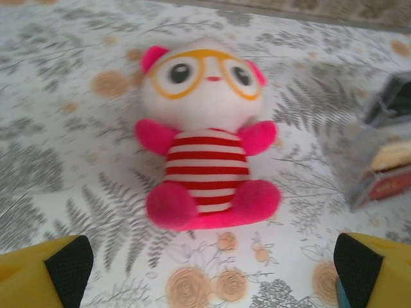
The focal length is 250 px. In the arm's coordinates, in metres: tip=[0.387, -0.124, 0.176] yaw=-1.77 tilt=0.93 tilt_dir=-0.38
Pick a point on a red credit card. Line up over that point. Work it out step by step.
Red credit card: pixel (391, 186)
Going straight down, the gripper lands at: (173, 264)
Error right in the picture ~ 0.235 m
Error up in the picture ~ 0.077 m
Picture right, in the arm's axes = (cos(yaw), sin(yaw)) = (cos(-1.77), sin(-1.77)) = (-0.198, -0.980)
Picture up, in the arm's axes = (-sin(yaw), cos(yaw)) = (0.980, -0.198)
Move = error right * picture right + error up * picture up = 0.235 * (-0.198, -0.980) + 0.077 * (0.980, -0.198) = (0.029, -0.246) m
New position = tip + move = (0.387, -0.124) + (0.029, -0.246) = (0.416, -0.370) m
Distance to move = sqrt(0.029**2 + (-0.246)**2) = 0.248 m
Lined up before the move (within 0.02 m)? 0.248 >= 0.02, so no
